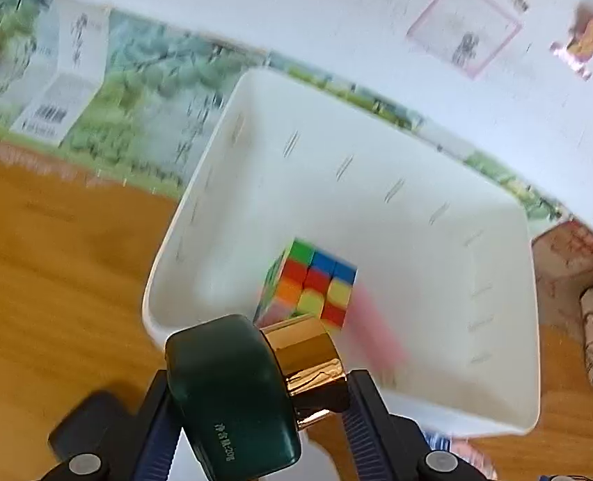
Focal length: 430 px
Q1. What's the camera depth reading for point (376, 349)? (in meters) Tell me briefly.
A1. The depth is 0.351 m.

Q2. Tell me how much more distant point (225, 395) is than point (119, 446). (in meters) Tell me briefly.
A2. Point (225, 395) is farther by 0.022 m.

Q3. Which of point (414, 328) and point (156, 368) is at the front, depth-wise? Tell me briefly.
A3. That would be point (156, 368).

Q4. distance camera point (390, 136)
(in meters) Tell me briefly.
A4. It's about 0.384 m away.

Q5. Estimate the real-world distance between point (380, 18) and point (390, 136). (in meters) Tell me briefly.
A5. ~0.114 m

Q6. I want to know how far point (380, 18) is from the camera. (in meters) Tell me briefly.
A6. 0.306 m or so.

